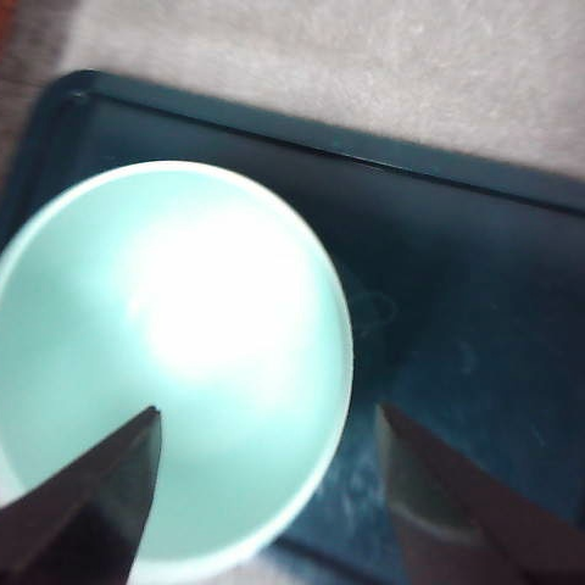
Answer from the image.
Query: Would the gripper be moving toward the dark tray at pixel x=492, y=274 if it traveled left? Answer yes or no.
Result: No
Query: Moving the dark tray at pixel x=492, y=274 toward the bowl at pixel x=167, y=285: is that a move to the left or to the right in this view?
Result: Left
Query: Is 5.1 cm forward too far, in the sense that the gripper's fingertips would go past the dark tray at pixel x=492, y=274? Answer yes or no.
Result: No
